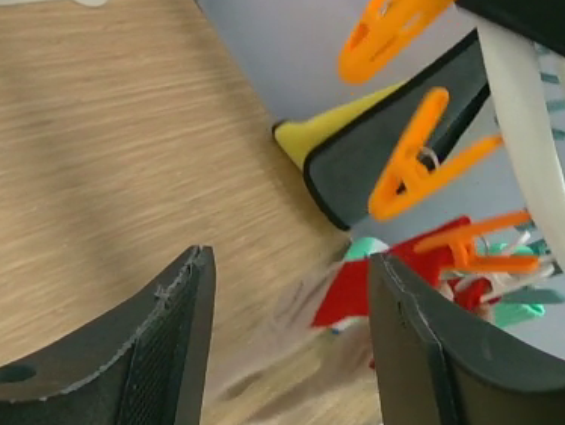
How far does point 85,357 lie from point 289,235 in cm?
60.0

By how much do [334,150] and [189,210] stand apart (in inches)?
7.27

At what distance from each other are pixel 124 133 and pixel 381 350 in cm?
53.2

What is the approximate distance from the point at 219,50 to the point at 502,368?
73.9 centimetres

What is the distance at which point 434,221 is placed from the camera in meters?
0.73

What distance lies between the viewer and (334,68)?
74.6 centimetres

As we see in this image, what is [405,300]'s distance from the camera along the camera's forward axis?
0.11m

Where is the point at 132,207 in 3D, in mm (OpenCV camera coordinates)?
(-145, -5, 578)

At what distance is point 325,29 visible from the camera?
73.7cm

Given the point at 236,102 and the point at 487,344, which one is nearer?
the point at 487,344

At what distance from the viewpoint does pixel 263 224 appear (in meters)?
0.67

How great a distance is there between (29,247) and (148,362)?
0.46 m

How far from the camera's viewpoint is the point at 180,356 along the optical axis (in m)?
0.11

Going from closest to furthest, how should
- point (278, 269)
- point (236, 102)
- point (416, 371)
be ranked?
point (416, 371) → point (278, 269) → point (236, 102)

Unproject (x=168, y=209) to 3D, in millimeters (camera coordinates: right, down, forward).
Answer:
(-114, -3, 601)

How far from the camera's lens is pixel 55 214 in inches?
20.74

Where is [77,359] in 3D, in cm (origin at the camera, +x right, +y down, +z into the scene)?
(-2.8, 2.0, 8.2)

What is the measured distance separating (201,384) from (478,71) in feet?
1.76

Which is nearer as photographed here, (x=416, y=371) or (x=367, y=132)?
(x=416, y=371)

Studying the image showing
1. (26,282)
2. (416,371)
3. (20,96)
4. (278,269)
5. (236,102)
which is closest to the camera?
(416,371)

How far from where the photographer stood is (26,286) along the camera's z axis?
0.48m

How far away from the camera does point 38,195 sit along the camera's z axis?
0.53 meters

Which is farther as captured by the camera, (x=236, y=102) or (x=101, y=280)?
(x=236, y=102)
